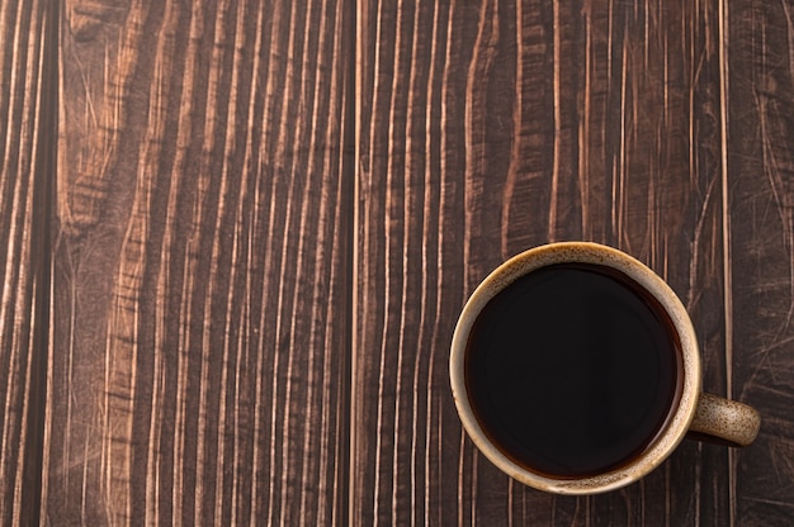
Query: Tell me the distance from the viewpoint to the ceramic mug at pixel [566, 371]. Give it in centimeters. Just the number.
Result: 62.1
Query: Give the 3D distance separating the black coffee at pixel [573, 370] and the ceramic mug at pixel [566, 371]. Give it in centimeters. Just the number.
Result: 0.3
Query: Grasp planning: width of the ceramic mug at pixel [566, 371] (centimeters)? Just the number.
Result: 9.0
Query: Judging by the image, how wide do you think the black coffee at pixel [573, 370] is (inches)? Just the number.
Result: 3.0
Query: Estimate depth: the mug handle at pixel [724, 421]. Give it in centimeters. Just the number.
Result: 59.9
